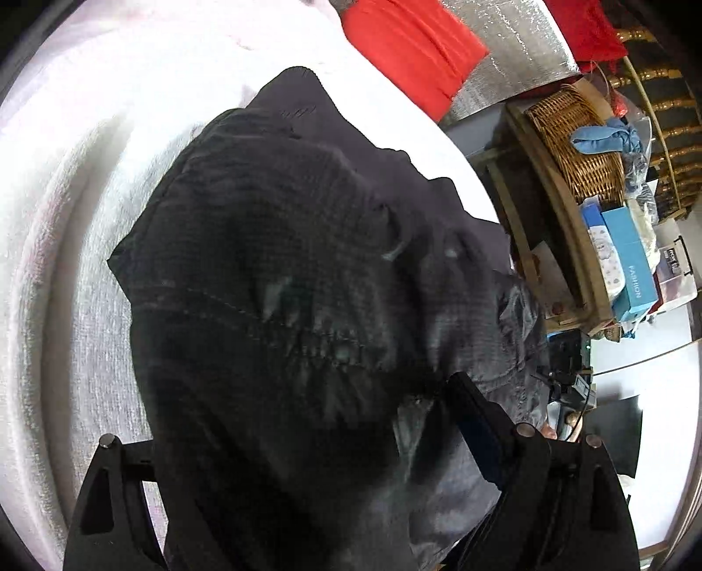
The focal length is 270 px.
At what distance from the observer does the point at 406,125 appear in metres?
0.353

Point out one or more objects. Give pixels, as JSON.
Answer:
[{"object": "wicker basket", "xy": [594, 173]}, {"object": "silver mat", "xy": [509, 61]}, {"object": "white bedspread", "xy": [79, 185]}, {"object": "red cushion", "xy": [412, 48]}, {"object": "large dark grey garment", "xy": [272, 272]}]

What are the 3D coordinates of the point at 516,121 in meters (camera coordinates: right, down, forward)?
(0.585, -0.635, 0.649)

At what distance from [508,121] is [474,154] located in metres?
0.263

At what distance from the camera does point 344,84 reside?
0.915ft

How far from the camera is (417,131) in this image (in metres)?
0.380

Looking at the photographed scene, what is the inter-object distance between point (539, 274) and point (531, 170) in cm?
43.8

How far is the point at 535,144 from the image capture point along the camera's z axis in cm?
58.7

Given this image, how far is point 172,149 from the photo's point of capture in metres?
0.108

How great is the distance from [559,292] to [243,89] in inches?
39.25

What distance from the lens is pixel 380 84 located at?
13.53 inches

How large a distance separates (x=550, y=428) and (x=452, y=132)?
105.0 centimetres

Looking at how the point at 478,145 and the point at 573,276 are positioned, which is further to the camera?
the point at 478,145

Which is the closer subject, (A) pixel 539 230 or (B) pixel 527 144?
(B) pixel 527 144

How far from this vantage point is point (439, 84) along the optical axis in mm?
495

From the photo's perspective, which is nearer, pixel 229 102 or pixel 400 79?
pixel 229 102

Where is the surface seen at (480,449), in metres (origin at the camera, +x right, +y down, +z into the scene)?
(0.044, 0.049, 0.072)

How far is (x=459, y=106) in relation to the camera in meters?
0.701
